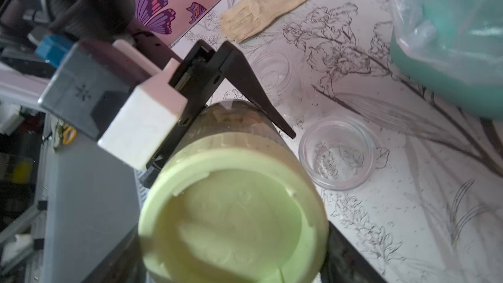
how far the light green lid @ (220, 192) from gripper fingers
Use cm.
3 cm
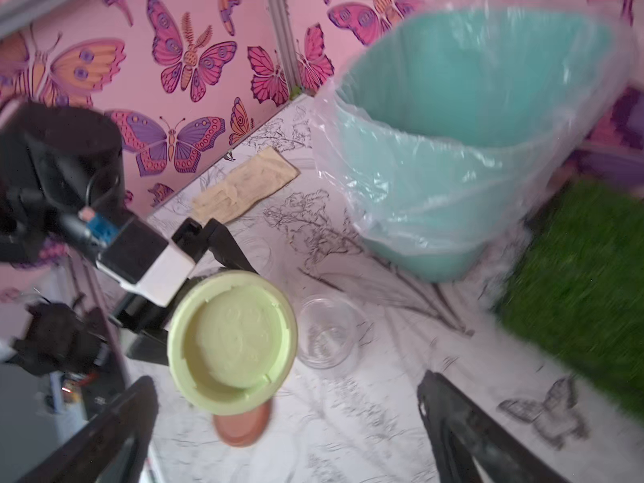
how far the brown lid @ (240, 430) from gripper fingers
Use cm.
34 cm
